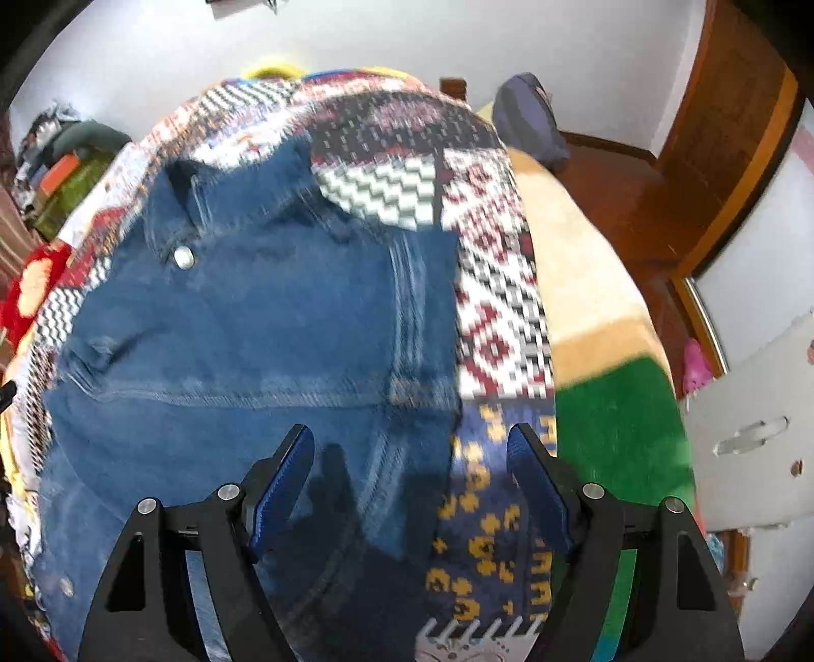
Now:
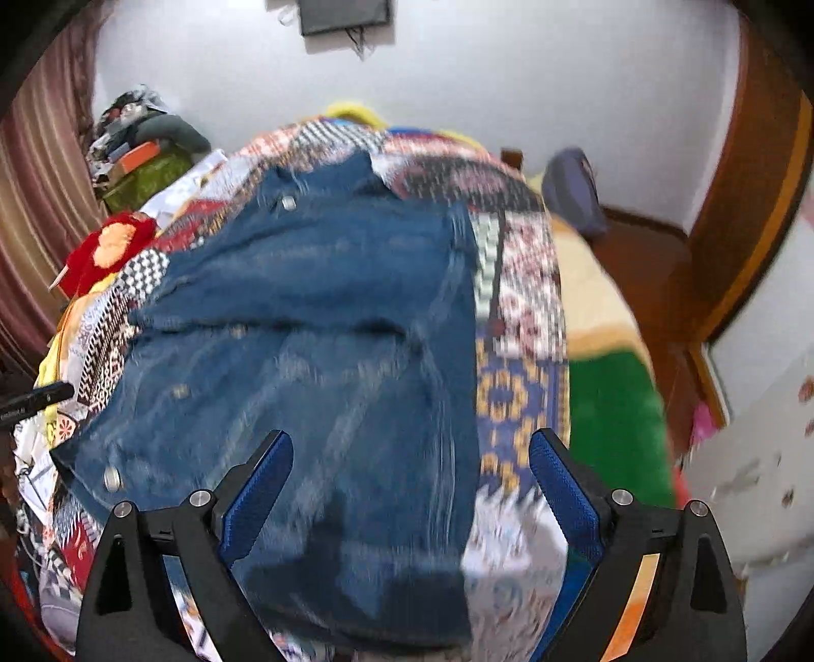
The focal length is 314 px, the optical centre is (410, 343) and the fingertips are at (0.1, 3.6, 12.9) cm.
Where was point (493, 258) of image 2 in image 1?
[427, 223]
